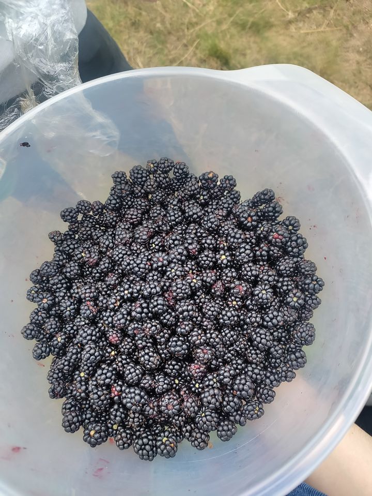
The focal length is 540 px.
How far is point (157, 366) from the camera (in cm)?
37.4
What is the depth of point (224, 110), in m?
0.409
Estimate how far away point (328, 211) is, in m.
0.402
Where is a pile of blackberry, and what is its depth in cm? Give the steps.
Location: (172, 309)
Opposite edges: (63, 425), (276, 201)
Apparent size = √((276 - 63)² + (425 - 201)²) = 309 px
True size ≈ 22.0 cm
Depth = focal length · true size / apparent size = 540 · 22.0 / 309 = 38.4 cm
